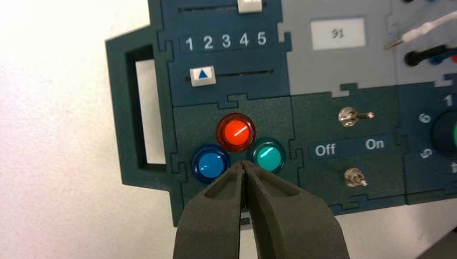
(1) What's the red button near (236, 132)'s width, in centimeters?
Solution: about 3.3 centimeters
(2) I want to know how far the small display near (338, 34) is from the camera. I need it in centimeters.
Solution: about 20.6 centimeters
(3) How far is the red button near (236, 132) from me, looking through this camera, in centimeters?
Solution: about 19.1 centimeters
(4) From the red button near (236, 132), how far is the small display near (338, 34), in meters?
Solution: about 0.127 meters
